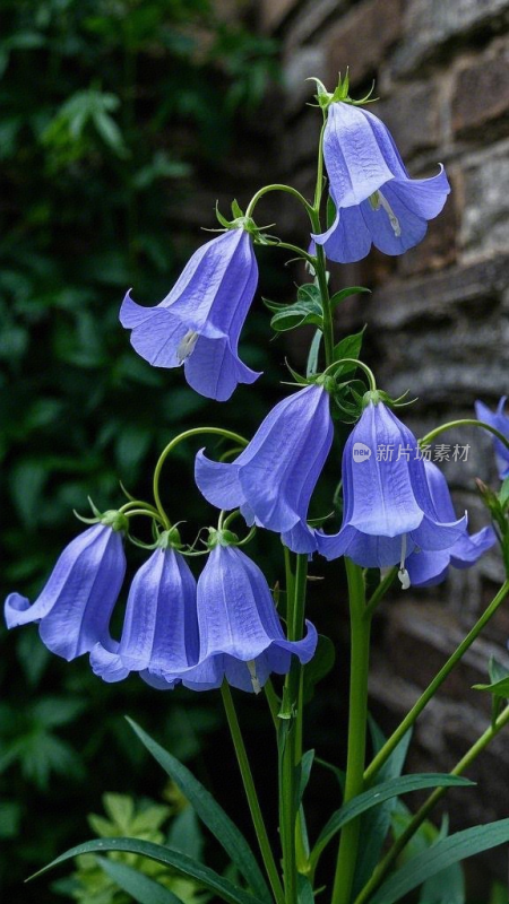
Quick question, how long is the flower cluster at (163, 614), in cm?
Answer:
10.2 centimeters
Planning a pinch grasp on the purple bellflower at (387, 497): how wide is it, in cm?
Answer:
4.6 centimeters
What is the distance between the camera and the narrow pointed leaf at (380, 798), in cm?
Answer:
46.7 centimeters
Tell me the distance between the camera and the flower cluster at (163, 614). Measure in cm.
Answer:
45.6 centimeters
